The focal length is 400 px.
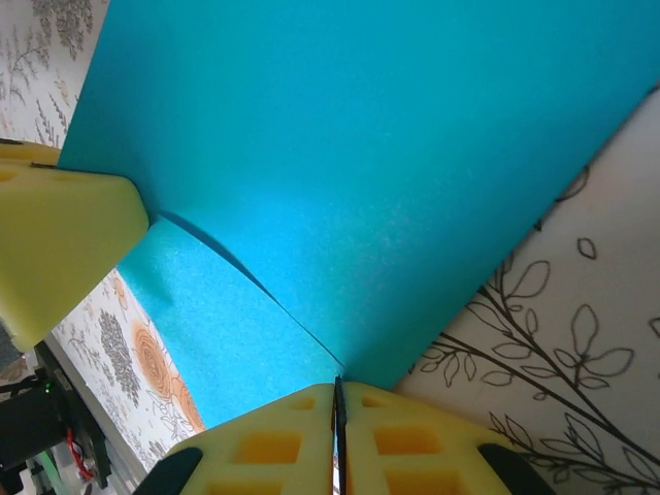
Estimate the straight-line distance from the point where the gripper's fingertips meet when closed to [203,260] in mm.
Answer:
52

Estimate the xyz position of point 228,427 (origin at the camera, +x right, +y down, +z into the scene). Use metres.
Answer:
(-0.018, 0.031, 0.069)

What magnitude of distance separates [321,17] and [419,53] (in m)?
0.020

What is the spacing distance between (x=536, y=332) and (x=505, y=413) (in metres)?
0.017

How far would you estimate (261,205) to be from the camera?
3.62 inches

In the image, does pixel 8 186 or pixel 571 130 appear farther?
pixel 8 186

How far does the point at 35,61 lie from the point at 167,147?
0.589 ft

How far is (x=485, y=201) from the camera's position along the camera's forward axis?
0.061 meters

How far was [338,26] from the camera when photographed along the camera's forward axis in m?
0.068

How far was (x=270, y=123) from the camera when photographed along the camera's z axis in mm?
83

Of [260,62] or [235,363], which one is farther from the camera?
[235,363]

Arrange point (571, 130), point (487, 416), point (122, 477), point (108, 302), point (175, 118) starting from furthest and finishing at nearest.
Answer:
point (122, 477) > point (108, 302) > point (175, 118) > point (487, 416) > point (571, 130)

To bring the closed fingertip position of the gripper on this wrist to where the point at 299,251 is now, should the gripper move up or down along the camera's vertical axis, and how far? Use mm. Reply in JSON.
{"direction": "up", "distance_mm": 35}

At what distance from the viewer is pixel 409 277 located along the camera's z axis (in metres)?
0.074

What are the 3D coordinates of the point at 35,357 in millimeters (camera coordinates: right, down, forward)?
(-346, 128, 462)

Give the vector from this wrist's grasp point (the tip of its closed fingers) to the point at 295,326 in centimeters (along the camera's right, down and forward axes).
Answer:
(-1.0, -1.6, 0.4)

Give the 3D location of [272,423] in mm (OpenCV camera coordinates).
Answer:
(-11, 31, 70)

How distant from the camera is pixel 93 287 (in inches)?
3.60

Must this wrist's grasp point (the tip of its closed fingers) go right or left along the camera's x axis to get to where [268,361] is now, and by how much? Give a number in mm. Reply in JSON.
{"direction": "left", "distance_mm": 19}

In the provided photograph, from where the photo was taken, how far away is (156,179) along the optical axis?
107mm

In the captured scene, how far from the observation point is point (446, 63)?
0.193ft

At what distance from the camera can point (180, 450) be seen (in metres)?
0.062

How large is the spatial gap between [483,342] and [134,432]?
0.907 ft

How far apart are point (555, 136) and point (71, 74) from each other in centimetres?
20.6

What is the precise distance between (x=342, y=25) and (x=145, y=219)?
6.8 centimetres

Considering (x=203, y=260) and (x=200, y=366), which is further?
(x=200, y=366)

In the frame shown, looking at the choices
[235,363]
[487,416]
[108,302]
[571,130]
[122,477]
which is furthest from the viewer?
[122,477]
